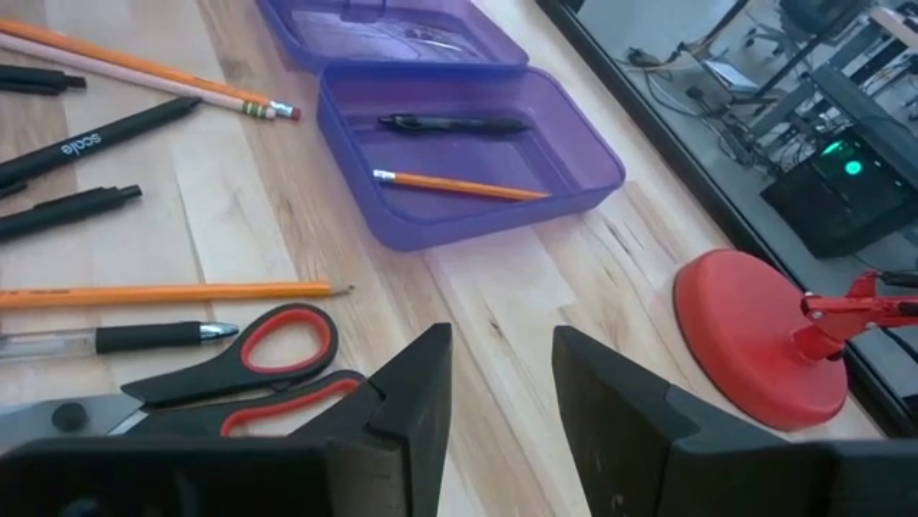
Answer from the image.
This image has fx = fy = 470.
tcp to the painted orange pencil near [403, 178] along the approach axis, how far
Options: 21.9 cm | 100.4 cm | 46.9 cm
21.9 cm
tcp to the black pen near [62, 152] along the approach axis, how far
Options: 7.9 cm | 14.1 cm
14.1 cm
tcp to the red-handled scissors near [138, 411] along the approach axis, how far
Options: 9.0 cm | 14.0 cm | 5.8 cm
5.8 cm
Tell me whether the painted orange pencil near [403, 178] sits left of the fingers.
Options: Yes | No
Yes
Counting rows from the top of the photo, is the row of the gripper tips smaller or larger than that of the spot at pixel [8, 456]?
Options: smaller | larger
smaller
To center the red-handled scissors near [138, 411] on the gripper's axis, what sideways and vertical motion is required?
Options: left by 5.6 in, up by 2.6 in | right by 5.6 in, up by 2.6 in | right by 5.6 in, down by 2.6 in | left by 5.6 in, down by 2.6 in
left by 5.6 in, down by 2.6 in
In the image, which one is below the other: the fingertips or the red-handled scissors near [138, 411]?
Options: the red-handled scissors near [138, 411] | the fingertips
the red-handled scissors near [138, 411]
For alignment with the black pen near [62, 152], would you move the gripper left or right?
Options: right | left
left
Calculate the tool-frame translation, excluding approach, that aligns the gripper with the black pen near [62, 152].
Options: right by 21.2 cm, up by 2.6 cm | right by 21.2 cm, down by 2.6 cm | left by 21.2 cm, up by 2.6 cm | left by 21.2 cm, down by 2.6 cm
left by 21.2 cm, up by 2.6 cm
